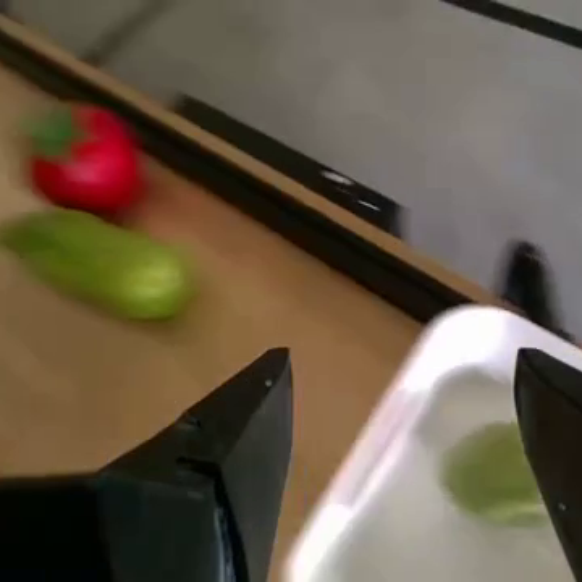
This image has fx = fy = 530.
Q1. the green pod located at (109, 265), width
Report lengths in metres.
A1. 0.044 metres

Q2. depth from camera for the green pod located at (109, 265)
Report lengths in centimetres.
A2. 28.5 centimetres

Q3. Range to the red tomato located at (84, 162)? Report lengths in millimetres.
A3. 308 millimetres

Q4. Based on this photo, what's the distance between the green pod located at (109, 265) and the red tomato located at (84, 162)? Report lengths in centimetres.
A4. 7.1 centimetres

